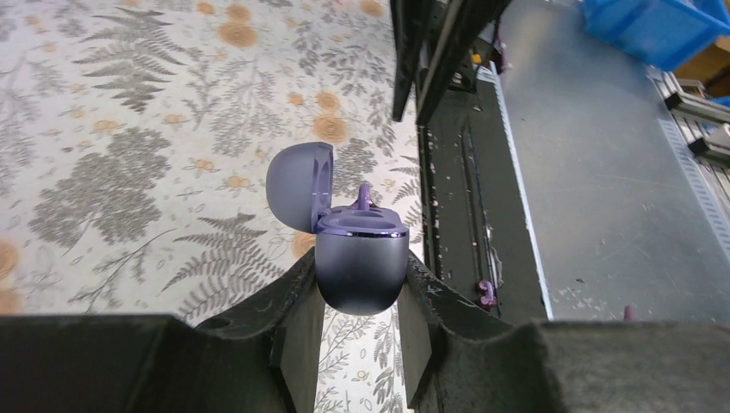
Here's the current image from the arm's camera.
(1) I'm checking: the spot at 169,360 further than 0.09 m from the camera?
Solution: nope
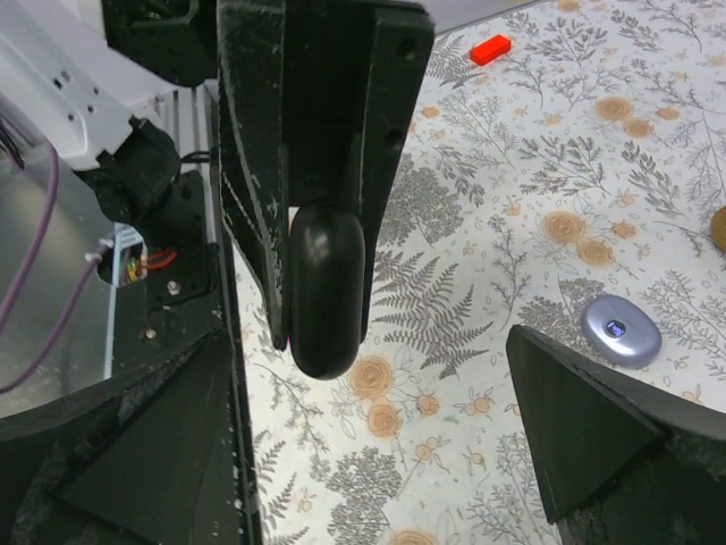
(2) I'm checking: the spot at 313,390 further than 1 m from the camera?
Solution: nope
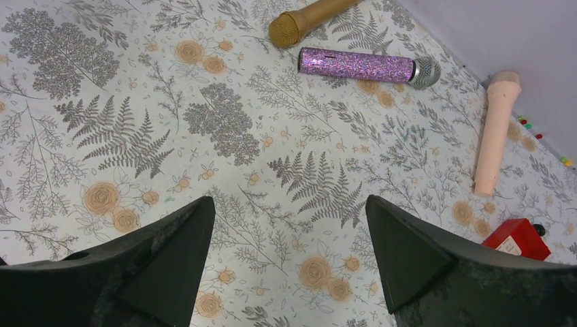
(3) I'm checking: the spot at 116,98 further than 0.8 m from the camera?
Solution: nope
